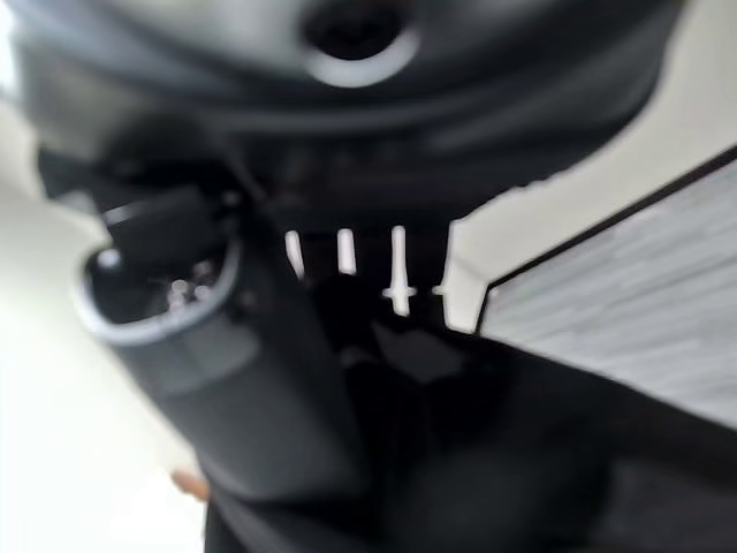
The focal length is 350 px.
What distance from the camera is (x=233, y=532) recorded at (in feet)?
0.401

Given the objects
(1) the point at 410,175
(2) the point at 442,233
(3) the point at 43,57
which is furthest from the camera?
(2) the point at 442,233

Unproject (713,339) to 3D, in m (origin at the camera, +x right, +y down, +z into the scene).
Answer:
(0.859, 0.126, 0.861)

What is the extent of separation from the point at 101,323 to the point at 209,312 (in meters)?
0.022

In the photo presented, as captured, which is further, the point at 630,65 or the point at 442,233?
the point at 442,233

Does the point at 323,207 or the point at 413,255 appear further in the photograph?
the point at 413,255

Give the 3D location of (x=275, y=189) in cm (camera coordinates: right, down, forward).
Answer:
(-1.7, -1.8, 6.2)

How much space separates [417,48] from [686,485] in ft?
0.346

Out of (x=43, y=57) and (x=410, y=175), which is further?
(x=410, y=175)

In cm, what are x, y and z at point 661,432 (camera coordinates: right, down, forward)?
(7.2, 3.5, 8.5)

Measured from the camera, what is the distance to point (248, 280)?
65 mm

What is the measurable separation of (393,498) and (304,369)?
46 millimetres

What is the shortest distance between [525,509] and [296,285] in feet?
0.251

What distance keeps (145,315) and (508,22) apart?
75mm

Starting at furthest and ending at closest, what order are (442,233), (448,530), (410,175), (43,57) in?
(442,233) → (448,530) → (410,175) → (43,57)

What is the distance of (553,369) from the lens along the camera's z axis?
0.104 m

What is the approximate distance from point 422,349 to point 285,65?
87 mm

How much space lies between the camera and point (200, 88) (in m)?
0.046

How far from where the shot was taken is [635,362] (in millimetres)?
1022

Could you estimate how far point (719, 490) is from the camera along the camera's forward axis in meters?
0.077

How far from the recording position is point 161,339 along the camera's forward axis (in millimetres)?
63

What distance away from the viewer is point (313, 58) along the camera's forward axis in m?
0.045

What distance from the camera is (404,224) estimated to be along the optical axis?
0.256 feet
